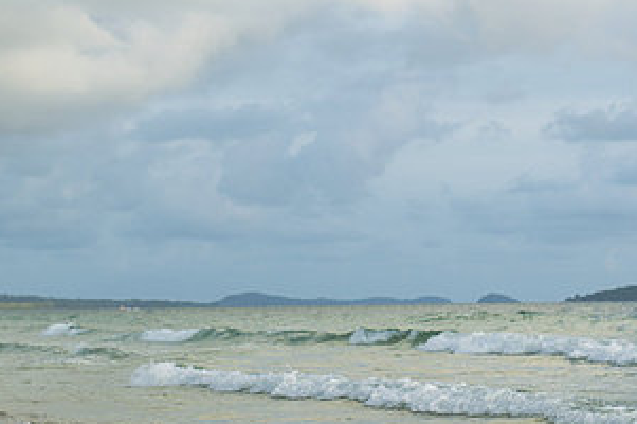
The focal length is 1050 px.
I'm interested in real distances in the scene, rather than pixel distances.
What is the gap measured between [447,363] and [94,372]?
7.18 m

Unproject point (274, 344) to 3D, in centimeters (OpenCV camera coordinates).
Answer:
(-133, 397, 3185)

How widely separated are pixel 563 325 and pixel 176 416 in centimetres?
3239

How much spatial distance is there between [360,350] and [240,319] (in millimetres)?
41046

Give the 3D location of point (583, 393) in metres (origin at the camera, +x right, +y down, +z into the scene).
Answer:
(3.77, 2.57, 14.97)

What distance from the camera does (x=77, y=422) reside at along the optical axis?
12.4 meters

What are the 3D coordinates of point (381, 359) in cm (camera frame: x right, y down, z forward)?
(142, 327, 2348)

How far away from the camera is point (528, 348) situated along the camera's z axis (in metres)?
27.1

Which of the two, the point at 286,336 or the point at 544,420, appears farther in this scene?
the point at 286,336

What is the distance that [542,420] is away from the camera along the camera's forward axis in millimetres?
12075

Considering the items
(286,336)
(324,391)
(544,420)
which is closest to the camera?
(544,420)

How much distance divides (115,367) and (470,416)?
463 inches

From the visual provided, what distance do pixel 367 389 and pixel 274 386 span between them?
6.52 ft

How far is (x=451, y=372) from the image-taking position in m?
19.1

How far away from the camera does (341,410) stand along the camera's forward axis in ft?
45.3

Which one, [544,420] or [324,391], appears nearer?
[544,420]

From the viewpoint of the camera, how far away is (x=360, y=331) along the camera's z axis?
3479cm

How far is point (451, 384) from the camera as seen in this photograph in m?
15.5

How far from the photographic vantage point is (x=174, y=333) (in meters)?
41.7

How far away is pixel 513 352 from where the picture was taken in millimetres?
26805

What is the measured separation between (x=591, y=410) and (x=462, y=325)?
106ft

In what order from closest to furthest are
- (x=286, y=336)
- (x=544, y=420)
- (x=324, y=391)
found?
(x=544, y=420) → (x=324, y=391) → (x=286, y=336)
